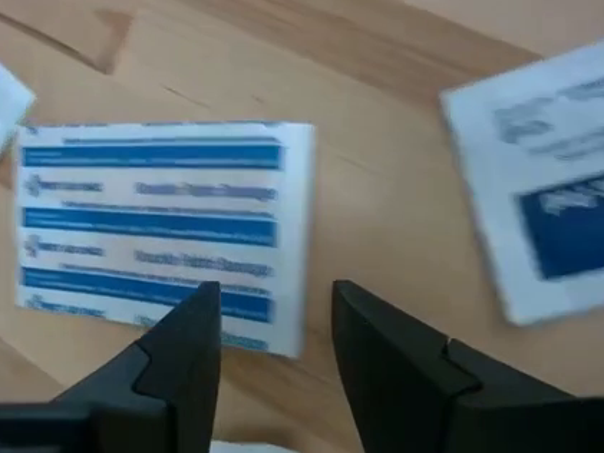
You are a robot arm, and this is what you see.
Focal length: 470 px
What's the range from the camera to the striped packet at (154, 230) (mm)? Format: JSON
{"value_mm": 119}
What distance is the surface at (591, 284) from the camera at (mm)? Format: JSON
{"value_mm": 101}
The surface at (550, 70) closer than 200 mm to the lens? Format: JSON
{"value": true}
